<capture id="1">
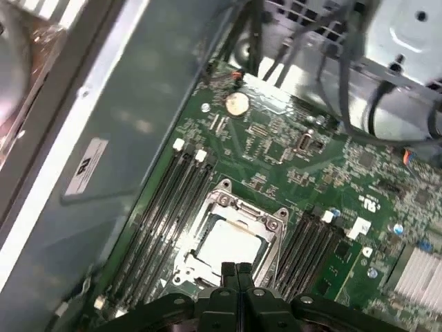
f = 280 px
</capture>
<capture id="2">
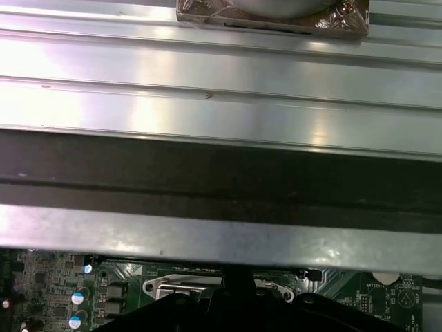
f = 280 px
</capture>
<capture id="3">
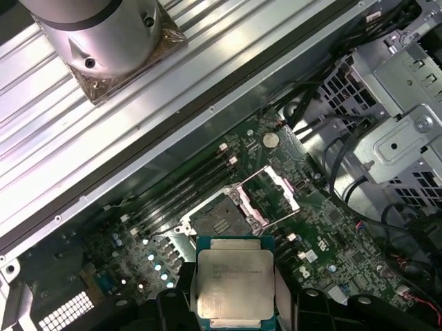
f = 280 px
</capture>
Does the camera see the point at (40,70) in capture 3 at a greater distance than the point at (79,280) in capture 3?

yes

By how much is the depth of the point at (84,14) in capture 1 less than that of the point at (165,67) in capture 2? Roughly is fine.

14 cm

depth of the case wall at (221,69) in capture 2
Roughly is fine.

around 23 cm

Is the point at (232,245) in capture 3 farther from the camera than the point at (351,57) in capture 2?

no

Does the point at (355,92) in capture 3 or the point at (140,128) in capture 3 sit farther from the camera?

the point at (140,128) in capture 3

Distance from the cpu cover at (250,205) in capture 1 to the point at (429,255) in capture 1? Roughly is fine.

around 16 cm

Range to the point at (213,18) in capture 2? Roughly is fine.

around 22 cm

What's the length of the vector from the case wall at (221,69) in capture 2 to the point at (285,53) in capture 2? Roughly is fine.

around 6 cm

